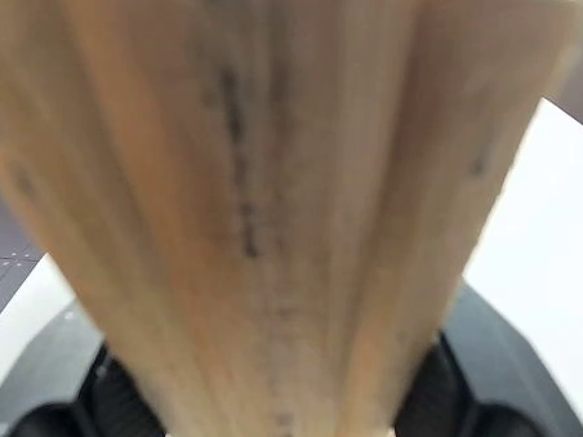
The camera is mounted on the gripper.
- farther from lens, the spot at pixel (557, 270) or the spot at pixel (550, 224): the spot at pixel (550, 224)
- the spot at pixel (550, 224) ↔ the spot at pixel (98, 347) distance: 54.1 cm
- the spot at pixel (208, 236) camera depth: 4.8 cm
